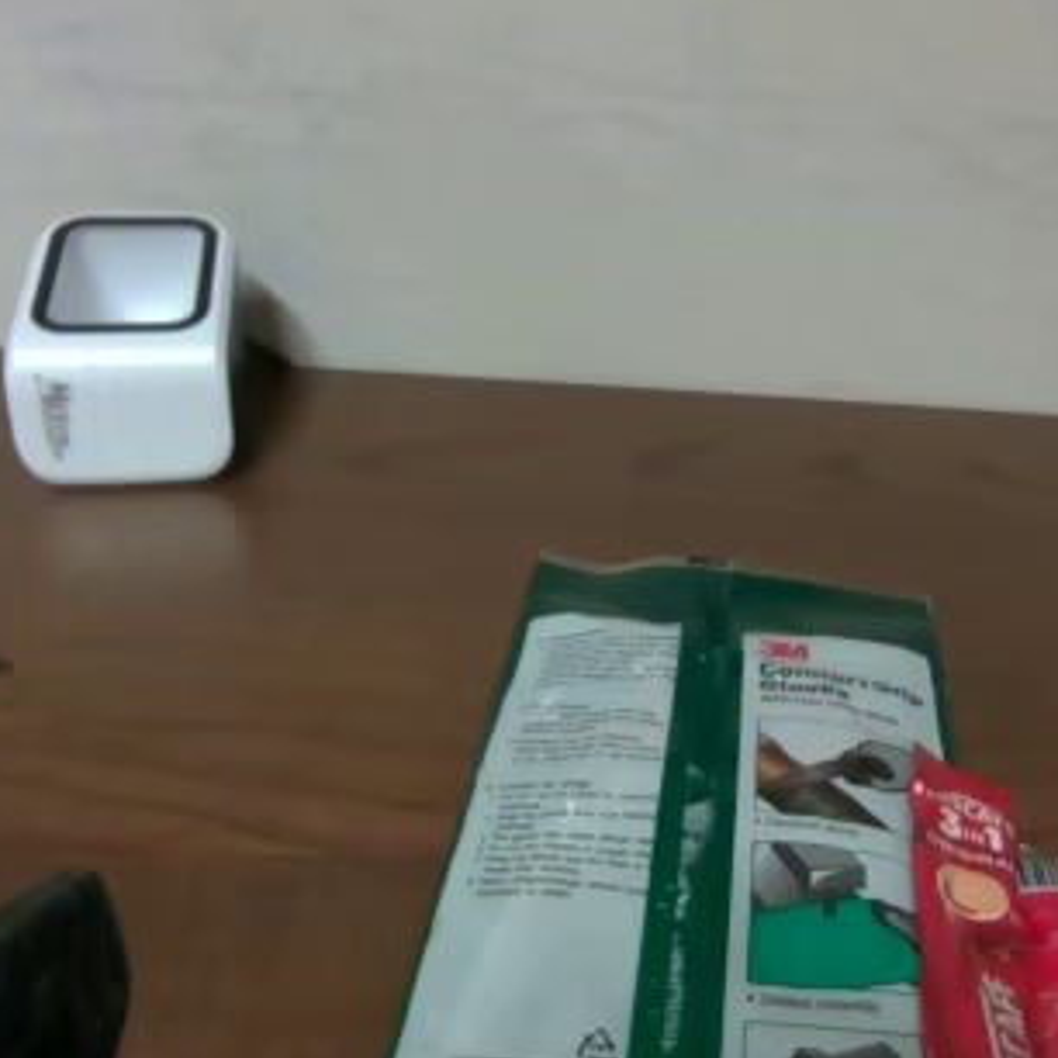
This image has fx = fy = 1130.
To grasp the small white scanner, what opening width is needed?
9.0 cm
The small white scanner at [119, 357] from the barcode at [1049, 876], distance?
39.8 cm
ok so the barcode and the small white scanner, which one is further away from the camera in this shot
the small white scanner
